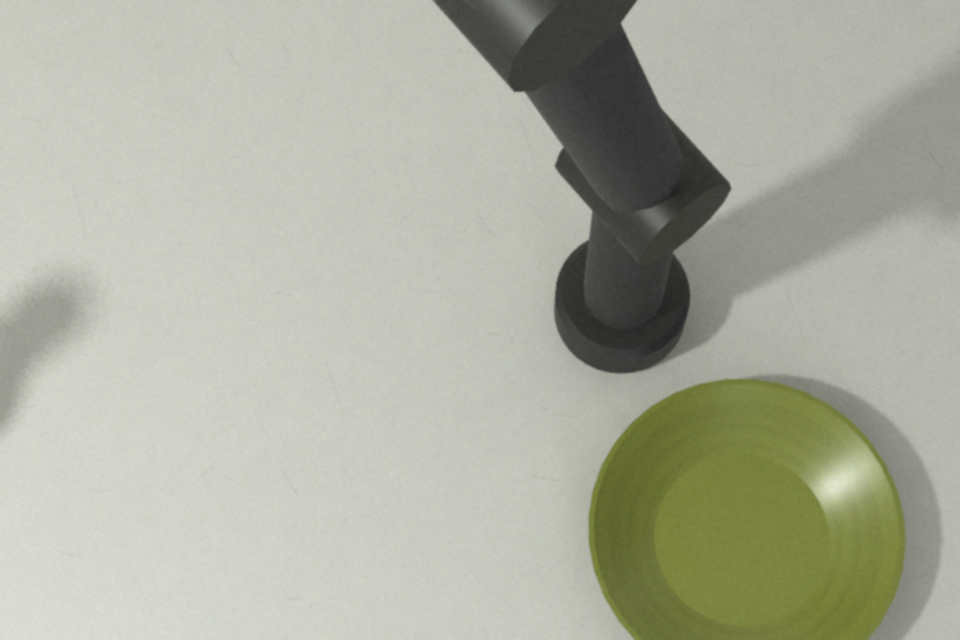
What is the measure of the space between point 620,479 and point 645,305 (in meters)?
0.096

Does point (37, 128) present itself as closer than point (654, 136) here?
No

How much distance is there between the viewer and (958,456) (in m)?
1.066

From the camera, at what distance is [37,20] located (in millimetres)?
1157

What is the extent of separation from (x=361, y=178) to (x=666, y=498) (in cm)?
25.2

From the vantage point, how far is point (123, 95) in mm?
1141

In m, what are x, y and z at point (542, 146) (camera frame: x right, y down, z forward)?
(0.036, -0.099, 1.127)

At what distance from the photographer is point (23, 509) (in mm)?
1064

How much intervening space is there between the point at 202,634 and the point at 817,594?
325 mm

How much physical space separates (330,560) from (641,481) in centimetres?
17.2

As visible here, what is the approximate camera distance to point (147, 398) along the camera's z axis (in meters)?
1.083

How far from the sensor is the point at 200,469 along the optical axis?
1069 millimetres

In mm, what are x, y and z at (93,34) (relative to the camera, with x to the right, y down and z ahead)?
(-226, -167, 1153)

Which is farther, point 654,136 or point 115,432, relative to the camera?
point 115,432

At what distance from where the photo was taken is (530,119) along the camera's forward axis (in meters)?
1.133

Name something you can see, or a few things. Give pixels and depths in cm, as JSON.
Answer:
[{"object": "plate", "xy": [746, 519], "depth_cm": 105.3}]

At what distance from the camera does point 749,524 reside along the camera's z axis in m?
1.052

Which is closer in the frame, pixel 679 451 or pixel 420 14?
pixel 679 451
